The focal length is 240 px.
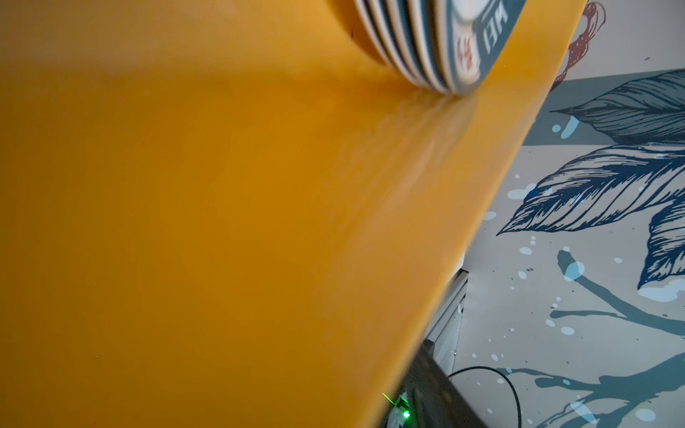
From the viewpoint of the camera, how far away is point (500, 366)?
0.433 m

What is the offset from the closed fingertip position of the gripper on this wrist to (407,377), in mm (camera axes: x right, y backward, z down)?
(28, -4, 15)

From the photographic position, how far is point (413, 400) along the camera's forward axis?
8.8 cm

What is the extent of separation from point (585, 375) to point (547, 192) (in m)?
0.260

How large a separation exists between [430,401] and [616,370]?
0.468 m

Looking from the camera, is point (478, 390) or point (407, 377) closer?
point (407, 377)

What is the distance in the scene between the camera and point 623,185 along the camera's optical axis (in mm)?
316

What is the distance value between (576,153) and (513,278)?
0.199m

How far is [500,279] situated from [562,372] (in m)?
0.147

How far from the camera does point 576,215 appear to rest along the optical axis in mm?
348

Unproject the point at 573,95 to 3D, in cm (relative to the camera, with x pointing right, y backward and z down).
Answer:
(33.1, -34.2, -15.2)

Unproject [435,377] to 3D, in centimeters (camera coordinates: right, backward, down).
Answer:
(2.8, -7.2, 4.7)

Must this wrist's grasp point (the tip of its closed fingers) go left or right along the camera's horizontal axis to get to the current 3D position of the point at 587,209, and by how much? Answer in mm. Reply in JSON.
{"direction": "right", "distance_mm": 348}

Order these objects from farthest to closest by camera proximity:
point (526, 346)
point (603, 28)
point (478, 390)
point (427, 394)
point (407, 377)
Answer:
point (478, 390) → point (526, 346) → point (603, 28) → point (407, 377) → point (427, 394)

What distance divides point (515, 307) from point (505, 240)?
0.108m

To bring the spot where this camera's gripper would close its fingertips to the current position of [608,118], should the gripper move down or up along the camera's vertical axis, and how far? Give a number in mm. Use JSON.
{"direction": "up", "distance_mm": 164}

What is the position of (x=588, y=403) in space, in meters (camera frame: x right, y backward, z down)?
(0.367, -0.356, 0.269)

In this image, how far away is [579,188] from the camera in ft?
1.127

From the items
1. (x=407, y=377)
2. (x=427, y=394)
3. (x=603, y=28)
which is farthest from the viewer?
(x=603, y=28)

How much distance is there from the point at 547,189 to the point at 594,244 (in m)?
0.090

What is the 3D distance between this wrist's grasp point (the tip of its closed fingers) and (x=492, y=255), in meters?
0.425

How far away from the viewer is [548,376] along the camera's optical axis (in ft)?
1.267

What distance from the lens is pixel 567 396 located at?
0.372 m

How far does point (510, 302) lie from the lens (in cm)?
41.2

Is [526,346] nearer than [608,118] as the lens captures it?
No

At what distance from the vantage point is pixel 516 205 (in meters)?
0.396
